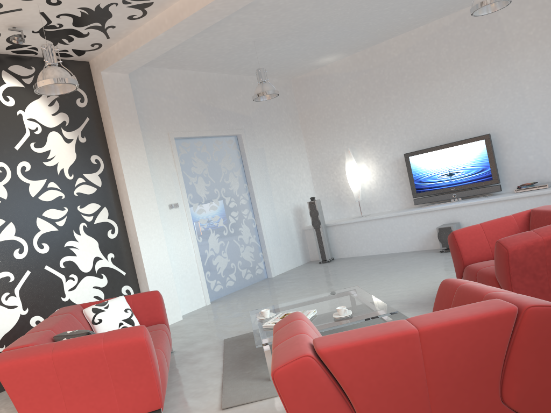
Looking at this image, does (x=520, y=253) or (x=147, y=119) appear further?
(x=147, y=119)

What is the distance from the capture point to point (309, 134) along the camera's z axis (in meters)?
9.29

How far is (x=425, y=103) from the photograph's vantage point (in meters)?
7.79

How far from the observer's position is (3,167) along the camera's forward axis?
508 cm

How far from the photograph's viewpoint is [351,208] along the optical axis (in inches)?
352

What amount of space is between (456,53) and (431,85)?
59 cm

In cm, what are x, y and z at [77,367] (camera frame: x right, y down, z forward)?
(-124, 101, 299)

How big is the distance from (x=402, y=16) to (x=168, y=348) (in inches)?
224

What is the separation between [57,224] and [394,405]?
4.67 metres

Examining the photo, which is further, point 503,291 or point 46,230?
point 46,230

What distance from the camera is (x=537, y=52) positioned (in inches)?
264

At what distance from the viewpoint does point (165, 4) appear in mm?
4896

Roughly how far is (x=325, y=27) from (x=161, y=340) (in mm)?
4833

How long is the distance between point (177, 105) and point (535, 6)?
5241 millimetres

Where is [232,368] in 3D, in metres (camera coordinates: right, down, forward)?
(-0.36, 1.35, 3.98)

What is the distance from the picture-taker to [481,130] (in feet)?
24.0

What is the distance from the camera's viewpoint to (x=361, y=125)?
8561 mm

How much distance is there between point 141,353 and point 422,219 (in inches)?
216

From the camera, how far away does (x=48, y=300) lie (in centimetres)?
522

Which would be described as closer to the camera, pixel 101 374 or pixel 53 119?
pixel 101 374

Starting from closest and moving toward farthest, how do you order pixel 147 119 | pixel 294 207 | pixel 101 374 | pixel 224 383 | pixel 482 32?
pixel 101 374 < pixel 224 383 < pixel 147 119 < pixel 482 32 < pixel 294 207

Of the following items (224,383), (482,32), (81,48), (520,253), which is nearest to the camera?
(520,253)

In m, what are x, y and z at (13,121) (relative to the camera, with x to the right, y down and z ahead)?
(-2.87, -0.93, 5.23)
